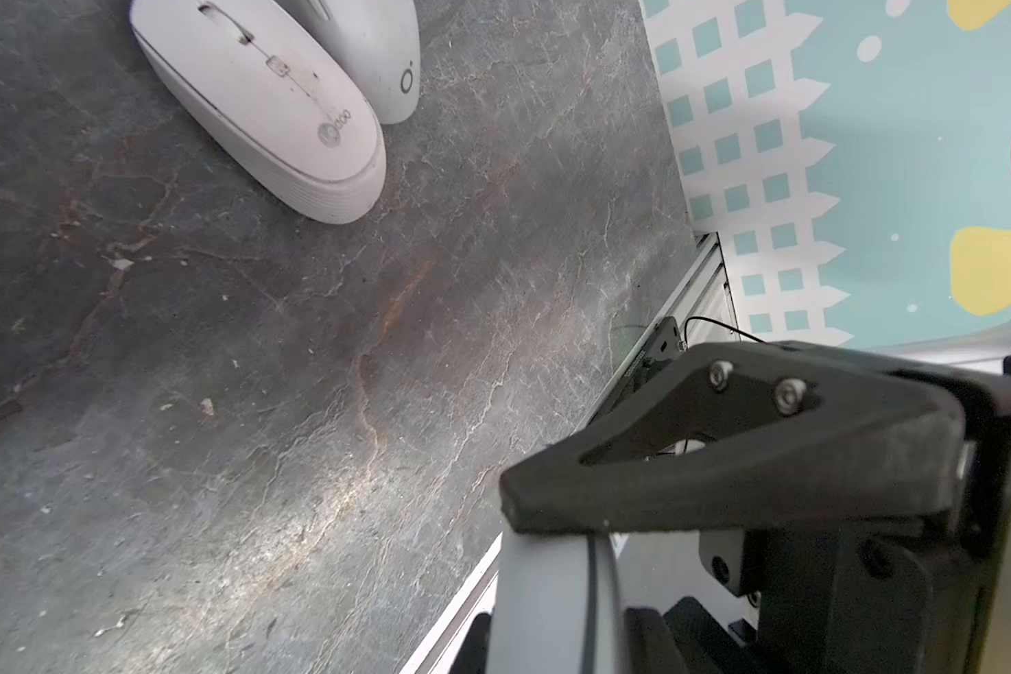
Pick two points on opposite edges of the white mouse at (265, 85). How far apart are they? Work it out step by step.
True size ≈ 5.7 cm
Opposite edges: (213, 136), (314, 39)
Apparent size = √((314 - 213)² + (136 - 39)²) = 140 px
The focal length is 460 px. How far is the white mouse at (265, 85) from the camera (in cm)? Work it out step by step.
Depth = focal length × true size / apparent size = 460 × 5.7 / 140 = 18.7 cm
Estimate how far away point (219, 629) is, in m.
0.18
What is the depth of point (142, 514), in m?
0.17
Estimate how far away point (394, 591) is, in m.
0.24
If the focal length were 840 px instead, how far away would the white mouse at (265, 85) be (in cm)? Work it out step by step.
Depth = focal length × true size / apparent size = 840 × 5.7 / 140 = 34.2 cm
